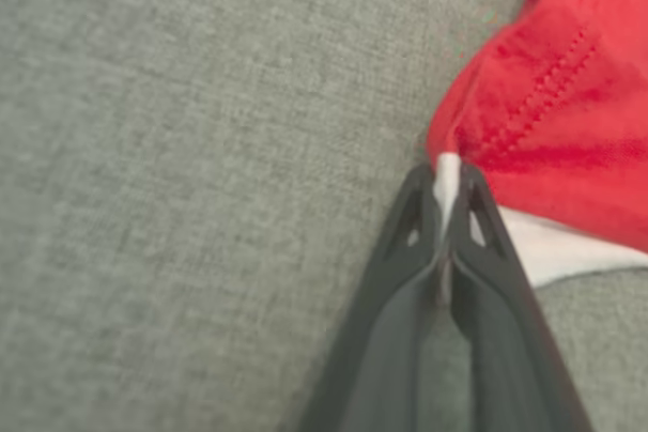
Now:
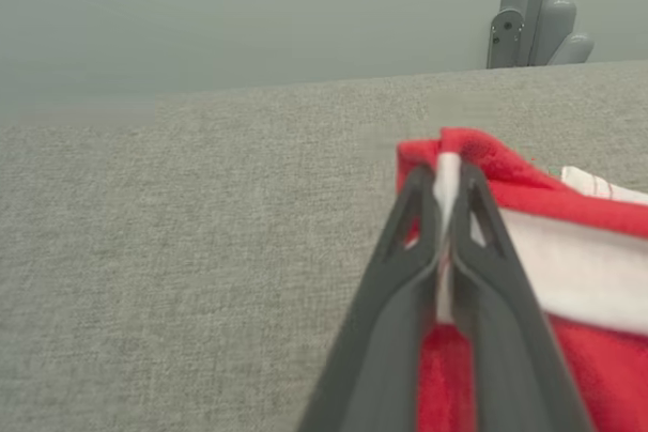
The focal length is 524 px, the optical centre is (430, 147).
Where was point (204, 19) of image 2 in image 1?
out of view
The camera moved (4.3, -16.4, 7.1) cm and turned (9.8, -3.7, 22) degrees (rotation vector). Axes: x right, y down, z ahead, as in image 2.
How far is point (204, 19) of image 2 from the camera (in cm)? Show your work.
Same point in image 1: out of view, so can't triangulate
Depth ≈ 50.7 cm
